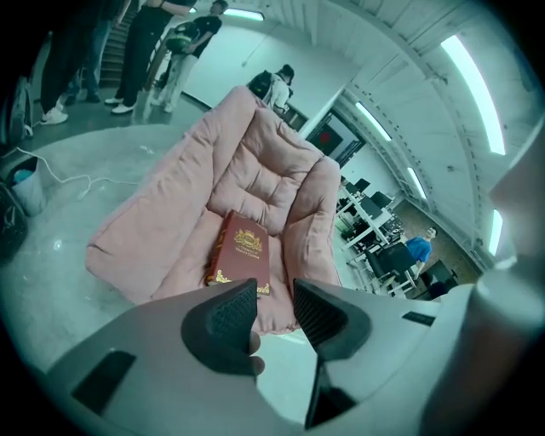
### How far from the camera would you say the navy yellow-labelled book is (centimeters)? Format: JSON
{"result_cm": null}

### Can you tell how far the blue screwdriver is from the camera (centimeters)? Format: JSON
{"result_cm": null}

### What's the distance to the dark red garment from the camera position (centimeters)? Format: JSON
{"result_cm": null}

### Compute the depth of the surface at (289, 312) in camera coordinates. Answer in centimeters. Format: JSON
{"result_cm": 34.7}

### book visible? Format: JSON
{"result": true}

